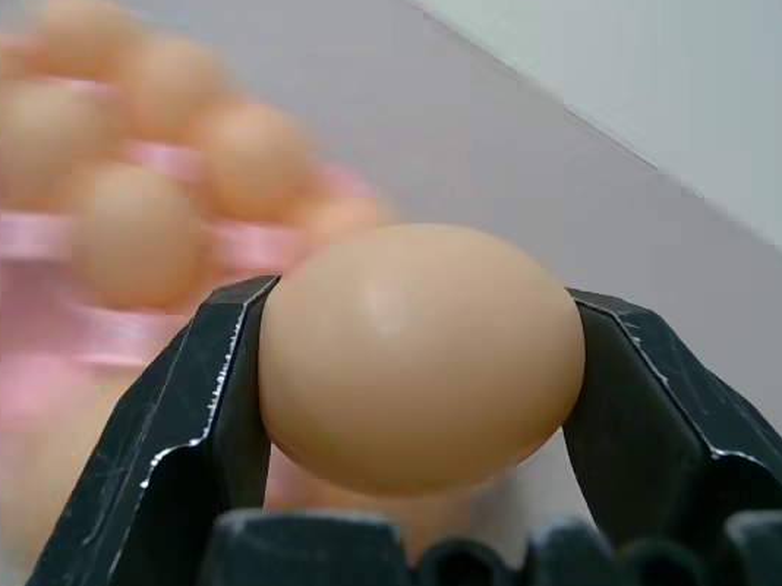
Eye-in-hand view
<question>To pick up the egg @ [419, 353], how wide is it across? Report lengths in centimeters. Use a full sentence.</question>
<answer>The real-world width of the egg @ [419, 353] is close to 4.4 centimeters.</answer>
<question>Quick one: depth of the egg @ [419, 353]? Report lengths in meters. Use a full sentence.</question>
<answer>From the viewpoint of this photo, the egg @ [419, 353] is 0.072 meters away.</answer>
